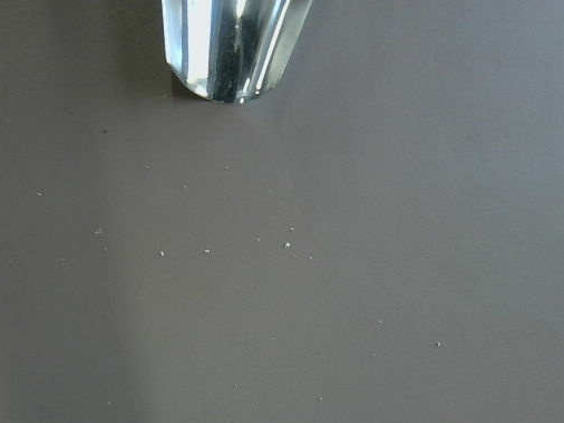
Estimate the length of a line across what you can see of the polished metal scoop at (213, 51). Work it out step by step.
Real span ≈ 7.2 cm
Edges: (166, 51), (291, 51)
Span in the image = 291 − 166 = 125 px
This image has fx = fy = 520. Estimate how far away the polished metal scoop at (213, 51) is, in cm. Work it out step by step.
Depth = focal length × real span / span in the image = 520 × 7.2 / 125 = 30.0 cm
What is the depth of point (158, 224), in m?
0.331
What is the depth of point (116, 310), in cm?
33.7
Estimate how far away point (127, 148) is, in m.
0.324
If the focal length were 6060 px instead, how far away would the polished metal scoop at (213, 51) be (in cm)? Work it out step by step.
Depth = focal length × real span / span in the image = 6060 × 7.2 / 125 = 349.1 cm
